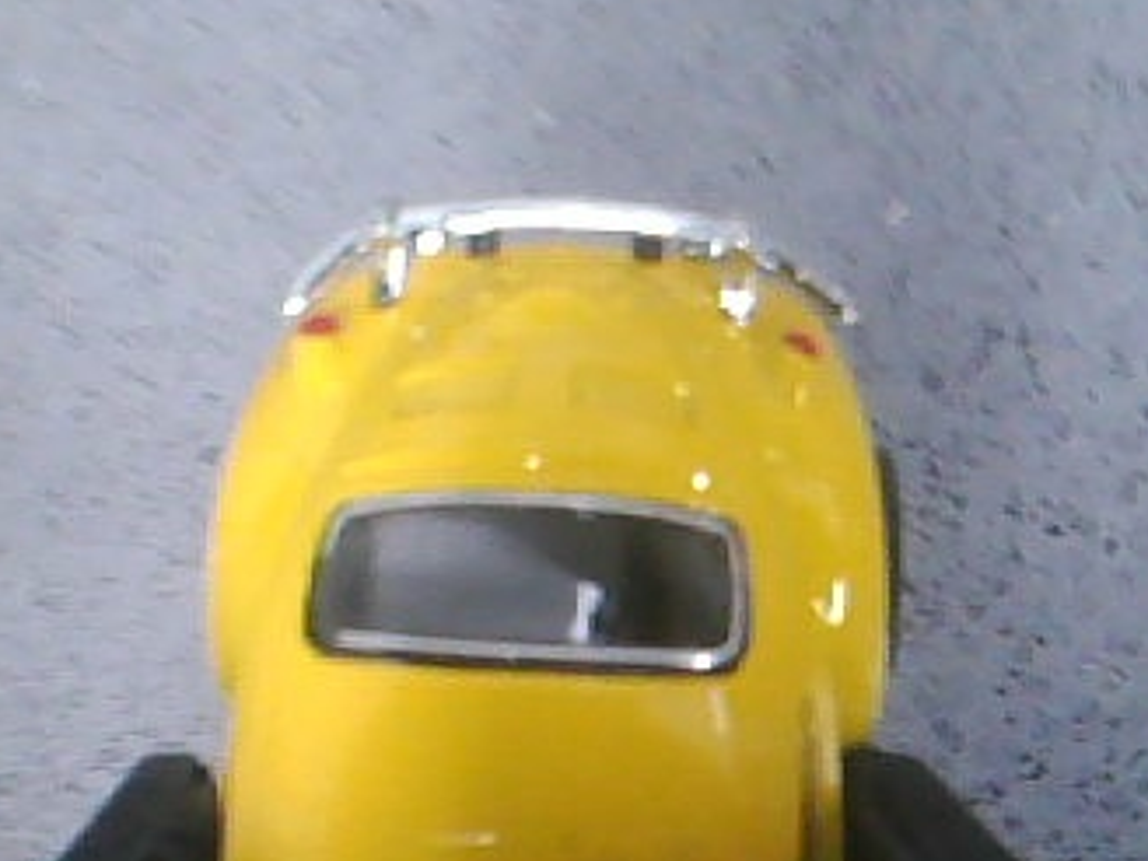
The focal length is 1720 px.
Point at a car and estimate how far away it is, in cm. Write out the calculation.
Position in the image: (547, 540)
Endpoints: (224, 788), (839, 802)
Span in pixels = sqrt((839 - 224)^2 + (802 - 788)^2) = 615 px
Real span ≈ 3.6 cm
Distance from the camera = focal length * real span / span in pixels = 1720 * 3.6 / 615 = 10.1 cm
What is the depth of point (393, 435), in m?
0.10
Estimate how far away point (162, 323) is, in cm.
33.3
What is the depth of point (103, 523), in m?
0.33
